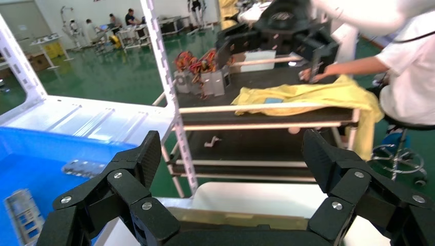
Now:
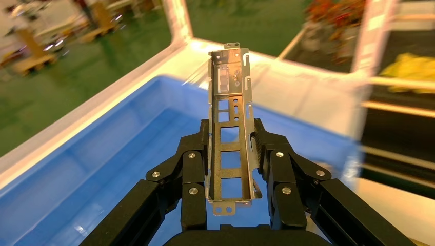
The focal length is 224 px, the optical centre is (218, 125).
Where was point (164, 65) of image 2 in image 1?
[19, 119]
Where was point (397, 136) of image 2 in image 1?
[263, 148]
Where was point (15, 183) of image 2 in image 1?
out of view
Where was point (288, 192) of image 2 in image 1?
on the gripper
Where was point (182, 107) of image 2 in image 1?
[24, 150]
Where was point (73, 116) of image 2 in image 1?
out of view
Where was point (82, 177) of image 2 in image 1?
out of view
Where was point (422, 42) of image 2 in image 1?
[259, 79]
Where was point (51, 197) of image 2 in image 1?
out of view
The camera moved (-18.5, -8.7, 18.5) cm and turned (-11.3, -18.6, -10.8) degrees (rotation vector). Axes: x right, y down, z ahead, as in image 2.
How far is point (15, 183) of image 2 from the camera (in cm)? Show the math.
In image 1: out of view, so can't triangulate
Depth by eye ≈ 26.8 cm
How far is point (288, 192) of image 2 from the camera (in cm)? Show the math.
In image 1: it moves with the camera, so can't triangulate
Depth by eye ≈ 9.2 cm
